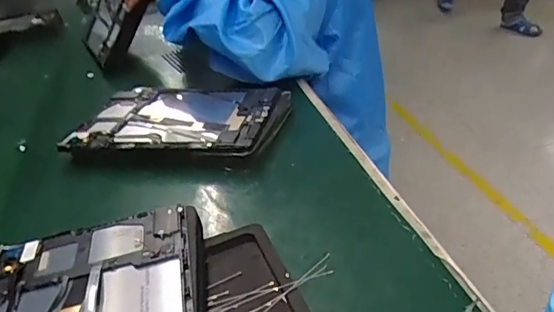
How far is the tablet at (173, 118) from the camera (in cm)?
61.3
